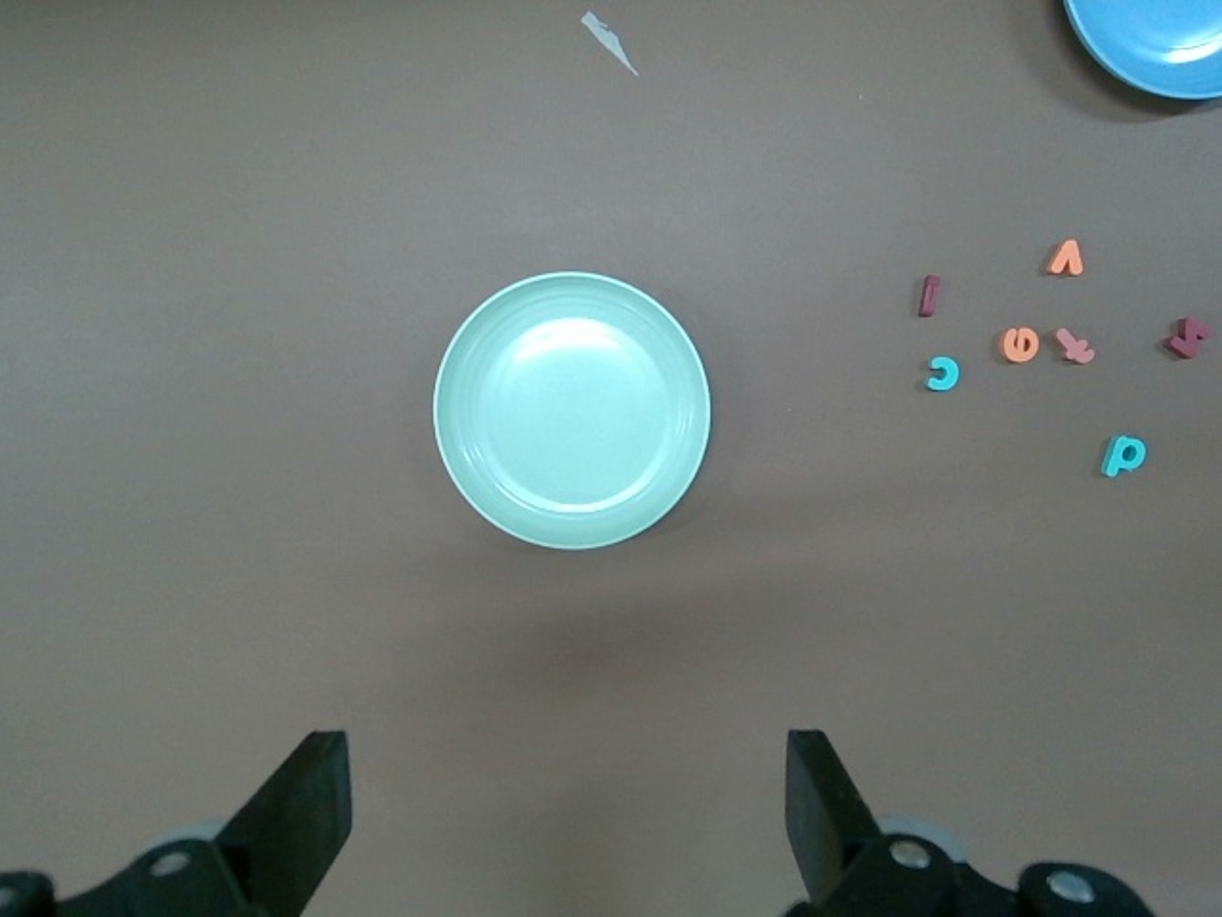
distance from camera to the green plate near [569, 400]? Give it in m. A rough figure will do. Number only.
0.55
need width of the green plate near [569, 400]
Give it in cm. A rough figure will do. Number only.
20
